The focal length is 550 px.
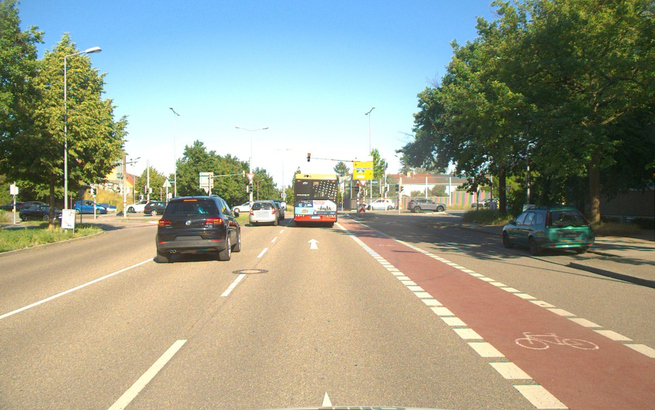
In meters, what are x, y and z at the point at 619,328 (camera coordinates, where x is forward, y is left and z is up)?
(6.99, -3.64, -1.54)

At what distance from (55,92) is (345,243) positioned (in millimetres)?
17031

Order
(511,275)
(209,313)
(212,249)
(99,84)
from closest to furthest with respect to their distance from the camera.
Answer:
(209,313) < (511,275) < (212,249) < (99,84)

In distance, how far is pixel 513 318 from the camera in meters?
7.48

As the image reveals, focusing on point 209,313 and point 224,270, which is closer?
point 209,313

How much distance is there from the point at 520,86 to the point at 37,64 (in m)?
19.1

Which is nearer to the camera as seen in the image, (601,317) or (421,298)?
(601,317)

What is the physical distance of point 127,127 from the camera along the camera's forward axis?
1182 inches

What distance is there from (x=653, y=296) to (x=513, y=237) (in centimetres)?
945

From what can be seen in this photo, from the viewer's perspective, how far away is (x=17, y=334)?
264 inches

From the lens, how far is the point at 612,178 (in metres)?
28.5

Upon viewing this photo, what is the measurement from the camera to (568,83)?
23552 millimetres

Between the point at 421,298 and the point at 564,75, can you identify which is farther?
the point at 564,75

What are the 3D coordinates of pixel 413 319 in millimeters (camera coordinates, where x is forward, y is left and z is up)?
(7392, -1078, -1501)

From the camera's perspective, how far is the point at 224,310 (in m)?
7.87

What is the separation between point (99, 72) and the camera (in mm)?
29821

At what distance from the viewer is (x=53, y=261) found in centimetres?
1567

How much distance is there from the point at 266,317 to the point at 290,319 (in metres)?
0.42

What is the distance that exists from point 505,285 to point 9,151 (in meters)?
25.3

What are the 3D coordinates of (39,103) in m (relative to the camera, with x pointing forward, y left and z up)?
(25.94, 13.83, 4.42)

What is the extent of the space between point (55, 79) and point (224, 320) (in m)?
24.8

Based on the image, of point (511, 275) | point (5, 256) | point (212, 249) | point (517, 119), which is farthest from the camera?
point (517, 119)

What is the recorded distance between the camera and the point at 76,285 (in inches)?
423
